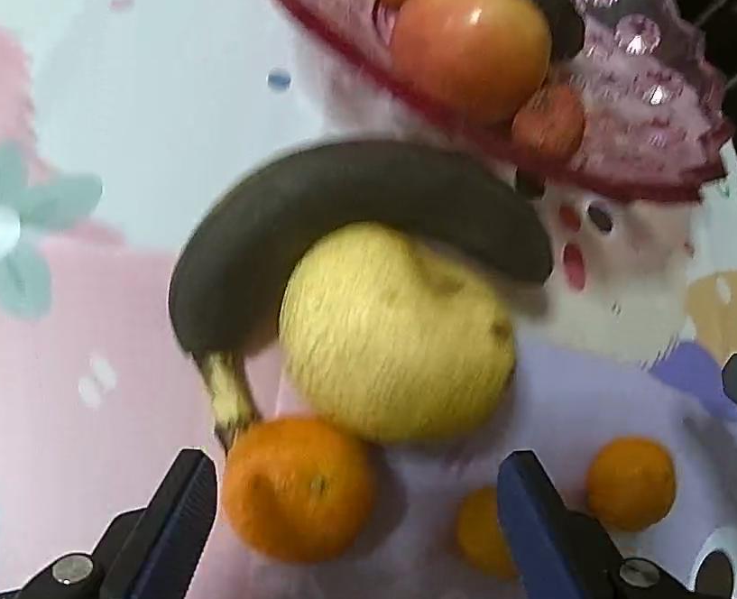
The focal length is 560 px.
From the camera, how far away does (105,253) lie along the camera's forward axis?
0.596 feet

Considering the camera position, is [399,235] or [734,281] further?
[734,281]

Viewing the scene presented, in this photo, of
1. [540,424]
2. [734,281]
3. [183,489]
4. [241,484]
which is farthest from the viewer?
[734,281]

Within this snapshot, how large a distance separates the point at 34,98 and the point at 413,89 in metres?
0.157

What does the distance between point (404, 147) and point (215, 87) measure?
0.103m

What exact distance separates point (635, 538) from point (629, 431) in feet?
0.164

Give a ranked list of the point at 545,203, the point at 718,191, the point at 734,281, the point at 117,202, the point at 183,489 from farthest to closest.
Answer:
the point at 718,191, the point at 734,281, the point at 545,203, the point at 117,202, the point at 183,489

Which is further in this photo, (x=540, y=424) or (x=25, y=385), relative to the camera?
(x=540, y=424)

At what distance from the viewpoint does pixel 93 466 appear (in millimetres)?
156

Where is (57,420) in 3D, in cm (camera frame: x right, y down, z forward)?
(-10.1, 3.9, 15.7)

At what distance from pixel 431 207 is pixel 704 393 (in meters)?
0.203

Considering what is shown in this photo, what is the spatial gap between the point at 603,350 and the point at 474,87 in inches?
5.17

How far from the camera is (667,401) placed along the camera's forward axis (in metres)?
0.248

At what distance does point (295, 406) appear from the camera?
0.611ft

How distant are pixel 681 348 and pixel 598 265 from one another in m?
0.069

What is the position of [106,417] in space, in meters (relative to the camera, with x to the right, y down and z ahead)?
(-0.085, 0.038, 0.163)

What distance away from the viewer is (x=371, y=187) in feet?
0.539

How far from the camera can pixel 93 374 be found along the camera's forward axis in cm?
16.6

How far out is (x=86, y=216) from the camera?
183 mm

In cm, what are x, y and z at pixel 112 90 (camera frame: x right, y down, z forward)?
(-10.6, -8.9, 20.4)

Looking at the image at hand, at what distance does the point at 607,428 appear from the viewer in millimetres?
229

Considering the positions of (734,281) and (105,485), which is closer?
(105,485)

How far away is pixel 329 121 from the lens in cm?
23.4
